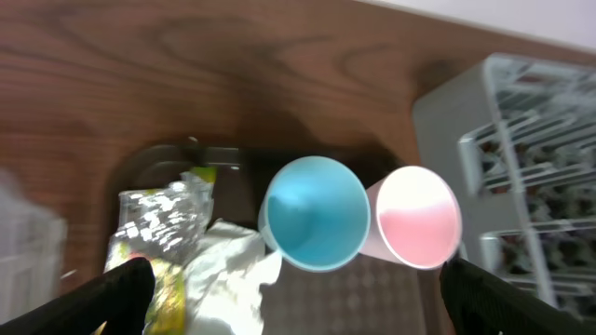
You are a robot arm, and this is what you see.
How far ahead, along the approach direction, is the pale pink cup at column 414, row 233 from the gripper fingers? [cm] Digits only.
13.8
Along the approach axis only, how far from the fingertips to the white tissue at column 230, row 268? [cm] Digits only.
11.0
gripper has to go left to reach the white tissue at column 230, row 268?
yes
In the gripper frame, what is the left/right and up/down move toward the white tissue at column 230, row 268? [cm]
5.5 left, 10.5 down
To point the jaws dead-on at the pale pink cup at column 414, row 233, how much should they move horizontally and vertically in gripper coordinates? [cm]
9.9 right, 9.2 down
